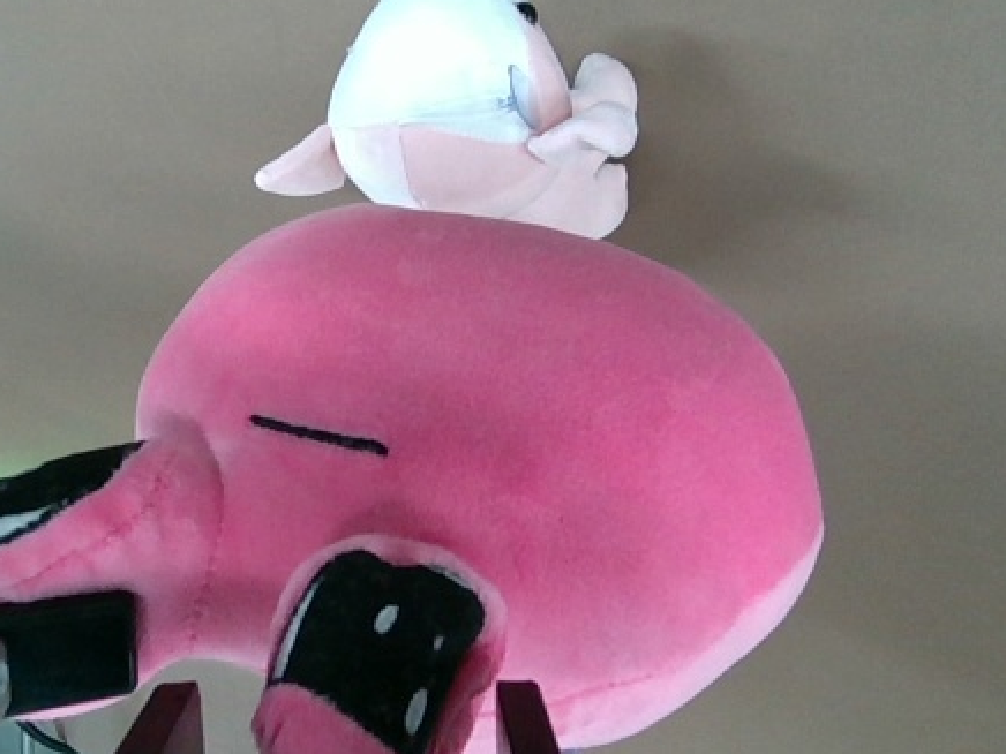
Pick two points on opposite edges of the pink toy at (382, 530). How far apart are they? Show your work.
Real size ≈ 13.1 cm
Opposite edges: (186, 307), (571, 746)
Size in pixels = √((571 - 186)² + (746 - 307)²) = 584 px
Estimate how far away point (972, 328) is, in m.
0.423
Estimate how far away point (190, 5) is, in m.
0.593
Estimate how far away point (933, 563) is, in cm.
46.3
